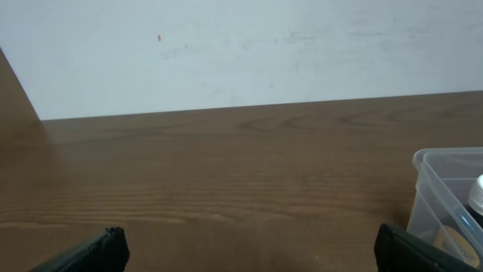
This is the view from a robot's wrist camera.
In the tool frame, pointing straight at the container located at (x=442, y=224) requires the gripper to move down.
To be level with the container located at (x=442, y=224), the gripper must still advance 9.0 cm.
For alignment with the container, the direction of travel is right.
